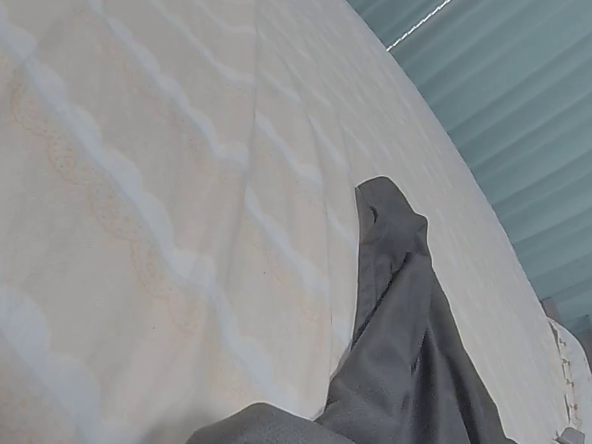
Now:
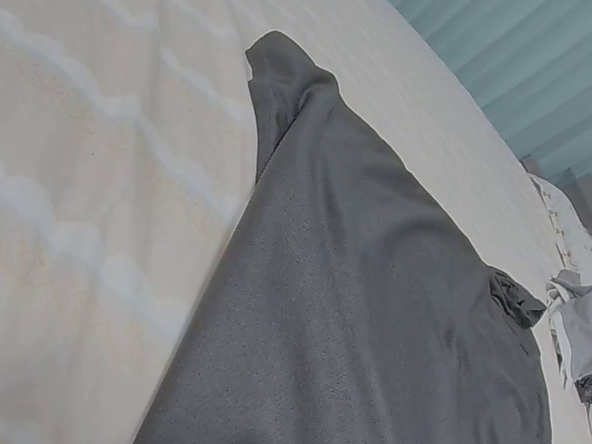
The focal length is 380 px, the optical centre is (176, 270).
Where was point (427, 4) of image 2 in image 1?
[477, 135]
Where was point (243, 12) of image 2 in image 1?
[325, 145]
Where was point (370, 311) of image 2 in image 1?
out of view
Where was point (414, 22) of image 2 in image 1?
[461, 150]
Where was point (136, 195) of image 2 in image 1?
[195, 390]
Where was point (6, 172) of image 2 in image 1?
[54, 346]
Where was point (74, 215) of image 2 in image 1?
[123, 412]
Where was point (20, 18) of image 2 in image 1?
[100, 126]
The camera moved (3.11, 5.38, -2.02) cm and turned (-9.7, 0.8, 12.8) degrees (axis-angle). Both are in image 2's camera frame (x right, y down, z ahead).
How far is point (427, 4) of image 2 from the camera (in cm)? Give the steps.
In image 1: (477, 135)
Lens distortion: too large to triangulate
Depth by eye: about 111.8 cm
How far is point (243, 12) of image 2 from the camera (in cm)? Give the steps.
In image 1: (325, 145)
Lens distortion: too large to triangulate
Depth by eye: about 30.6 cm
